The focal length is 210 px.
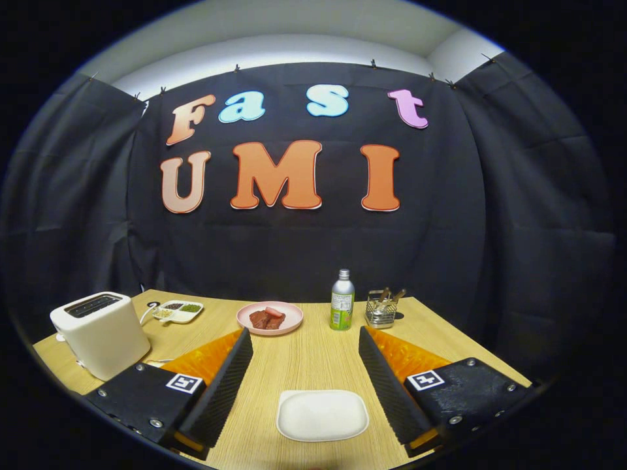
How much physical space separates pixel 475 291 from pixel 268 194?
101.6 centimetres

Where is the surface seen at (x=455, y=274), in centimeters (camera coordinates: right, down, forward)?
(60.7, 18.4, 75.2)

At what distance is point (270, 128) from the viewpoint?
0.79 meters

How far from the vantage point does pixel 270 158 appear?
0.79m

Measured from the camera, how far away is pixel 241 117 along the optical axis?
0.79m

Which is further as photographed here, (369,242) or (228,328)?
(369,242)

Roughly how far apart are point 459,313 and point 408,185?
692 millimetres

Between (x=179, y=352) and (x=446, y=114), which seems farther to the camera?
(x=446, y=114)

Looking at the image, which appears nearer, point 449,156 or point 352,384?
point 352,384

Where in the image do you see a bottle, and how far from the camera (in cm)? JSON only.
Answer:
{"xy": [343, 300], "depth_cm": 50.9}

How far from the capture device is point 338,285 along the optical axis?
52.2 centimetres

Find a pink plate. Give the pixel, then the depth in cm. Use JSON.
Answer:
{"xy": [269, 318], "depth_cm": 55.0}

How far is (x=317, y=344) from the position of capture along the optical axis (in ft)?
1.52

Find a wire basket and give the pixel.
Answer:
(382, 310)

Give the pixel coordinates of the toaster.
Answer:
(100, 332)

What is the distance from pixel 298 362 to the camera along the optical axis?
1.246ft

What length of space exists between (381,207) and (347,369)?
2.125 feet

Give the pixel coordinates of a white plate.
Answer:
[322,414]

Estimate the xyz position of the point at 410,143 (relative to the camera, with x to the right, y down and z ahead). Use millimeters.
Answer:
(420, -454, 779)

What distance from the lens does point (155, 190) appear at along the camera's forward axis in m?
0.84

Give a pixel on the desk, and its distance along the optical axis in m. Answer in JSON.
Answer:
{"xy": [313, 359], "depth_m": 0.393}

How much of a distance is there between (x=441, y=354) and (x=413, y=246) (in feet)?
1.71

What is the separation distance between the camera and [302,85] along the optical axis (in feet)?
2.56
